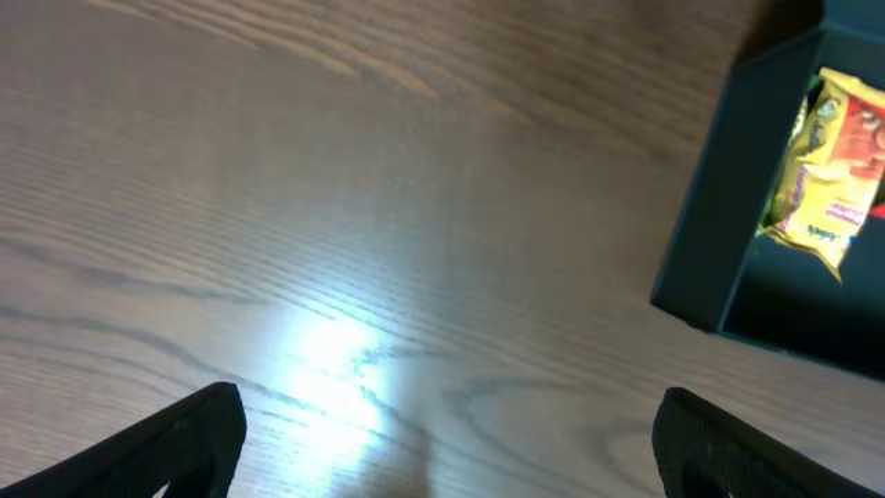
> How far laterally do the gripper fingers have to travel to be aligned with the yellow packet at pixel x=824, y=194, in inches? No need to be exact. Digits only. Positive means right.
9
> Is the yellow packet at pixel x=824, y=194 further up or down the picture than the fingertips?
up
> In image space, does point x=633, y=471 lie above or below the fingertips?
below
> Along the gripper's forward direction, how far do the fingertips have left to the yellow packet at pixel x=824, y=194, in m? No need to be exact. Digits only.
0.19
